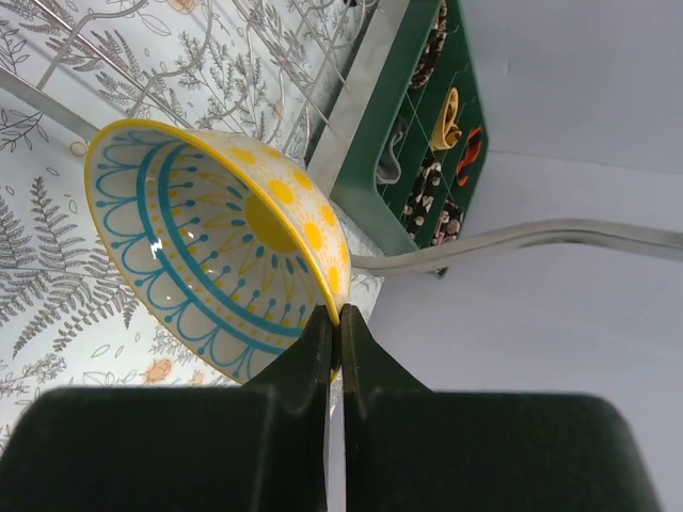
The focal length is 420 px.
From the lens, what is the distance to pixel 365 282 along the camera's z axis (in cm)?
59.5

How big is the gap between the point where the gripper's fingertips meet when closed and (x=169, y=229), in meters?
0.091

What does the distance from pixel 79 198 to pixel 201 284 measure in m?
0.111

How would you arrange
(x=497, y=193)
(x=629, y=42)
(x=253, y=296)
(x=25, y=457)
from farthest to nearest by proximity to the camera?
1. (x=497, y=193)
2. (x=629, y=42)
3. (x=253, y=296)
4. (x=25, y=457)

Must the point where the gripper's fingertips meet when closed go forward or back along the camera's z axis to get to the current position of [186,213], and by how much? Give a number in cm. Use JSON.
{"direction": "forward", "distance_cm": 3.7}

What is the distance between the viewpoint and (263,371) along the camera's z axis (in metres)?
0.084

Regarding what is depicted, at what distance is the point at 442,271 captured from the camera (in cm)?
61.2

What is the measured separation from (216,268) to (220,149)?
89 millimetres

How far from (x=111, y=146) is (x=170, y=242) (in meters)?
0.057

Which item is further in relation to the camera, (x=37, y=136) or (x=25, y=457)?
(x=37, y=136)

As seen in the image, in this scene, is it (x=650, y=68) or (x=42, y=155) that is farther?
(x=650, y=68)

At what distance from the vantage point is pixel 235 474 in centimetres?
3.0

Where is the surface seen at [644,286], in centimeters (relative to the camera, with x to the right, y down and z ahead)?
(39.1, 3.3, 53.6)

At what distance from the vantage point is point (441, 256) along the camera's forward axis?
27.4cm

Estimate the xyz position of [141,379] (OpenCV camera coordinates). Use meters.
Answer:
(-0.151, 0.089, 0.313)

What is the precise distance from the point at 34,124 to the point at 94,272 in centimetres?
9.2

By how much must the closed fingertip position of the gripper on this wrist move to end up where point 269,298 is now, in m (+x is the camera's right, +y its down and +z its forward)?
(-0.033, -0.001, 0.049)

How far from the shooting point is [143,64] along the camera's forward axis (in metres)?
0.257

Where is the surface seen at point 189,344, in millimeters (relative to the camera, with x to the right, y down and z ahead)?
(-70, 38, 191)

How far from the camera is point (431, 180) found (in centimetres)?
52.2

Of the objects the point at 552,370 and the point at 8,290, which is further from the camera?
the point at 552,370

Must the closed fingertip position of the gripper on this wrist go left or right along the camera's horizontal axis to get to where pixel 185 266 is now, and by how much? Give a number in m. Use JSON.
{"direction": "left", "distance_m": 0.072}

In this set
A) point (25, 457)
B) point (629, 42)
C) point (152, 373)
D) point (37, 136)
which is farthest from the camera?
point (629, 42)

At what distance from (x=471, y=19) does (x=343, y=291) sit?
48.8 centimetres

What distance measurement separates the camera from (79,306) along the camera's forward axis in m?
0.261

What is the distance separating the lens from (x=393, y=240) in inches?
20.02

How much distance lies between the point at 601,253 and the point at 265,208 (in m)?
0.550
